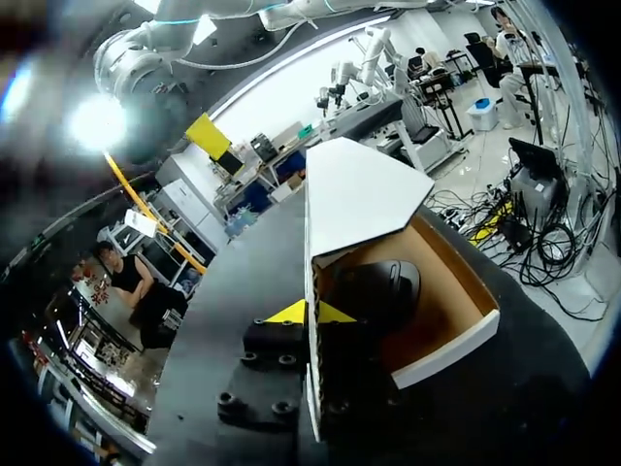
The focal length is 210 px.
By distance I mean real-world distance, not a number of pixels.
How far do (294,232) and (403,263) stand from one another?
0.960ft

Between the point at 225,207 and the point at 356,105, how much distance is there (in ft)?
12.261

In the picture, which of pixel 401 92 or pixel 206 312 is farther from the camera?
pixel 401 92

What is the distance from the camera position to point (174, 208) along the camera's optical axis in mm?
3445

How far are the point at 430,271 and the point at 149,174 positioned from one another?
5.704m

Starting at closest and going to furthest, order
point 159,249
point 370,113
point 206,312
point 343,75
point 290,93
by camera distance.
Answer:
1. point 206,312
2. point 343,75
3. point 370,113
4. point 159,249
5. point 290,93

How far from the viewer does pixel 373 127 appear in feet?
3.869

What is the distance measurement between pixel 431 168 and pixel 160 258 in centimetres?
374.5

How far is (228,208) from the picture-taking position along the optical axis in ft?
15.196

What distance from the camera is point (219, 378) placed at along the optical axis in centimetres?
22.3

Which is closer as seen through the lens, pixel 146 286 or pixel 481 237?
pixel 481 237

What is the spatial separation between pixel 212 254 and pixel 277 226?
382.8cm

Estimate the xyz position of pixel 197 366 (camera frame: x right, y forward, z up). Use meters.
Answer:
(-0.216, 0.275, -0.260)

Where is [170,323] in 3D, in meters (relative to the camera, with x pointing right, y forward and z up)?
(-1.326, 1.421, -0.895)

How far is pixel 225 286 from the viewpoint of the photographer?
47.3cm

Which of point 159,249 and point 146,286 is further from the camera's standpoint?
point 159,249

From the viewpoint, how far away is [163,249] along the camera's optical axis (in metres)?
2.715

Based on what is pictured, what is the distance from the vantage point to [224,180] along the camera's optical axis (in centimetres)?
473.7

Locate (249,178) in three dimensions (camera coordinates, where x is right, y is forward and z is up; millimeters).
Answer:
(-1390, 4331, 1113)

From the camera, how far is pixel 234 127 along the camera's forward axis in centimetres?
418.8

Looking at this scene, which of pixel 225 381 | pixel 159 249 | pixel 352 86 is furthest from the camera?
pixel 352 86

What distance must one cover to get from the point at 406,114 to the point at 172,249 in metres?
4.025

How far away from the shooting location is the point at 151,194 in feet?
10.545
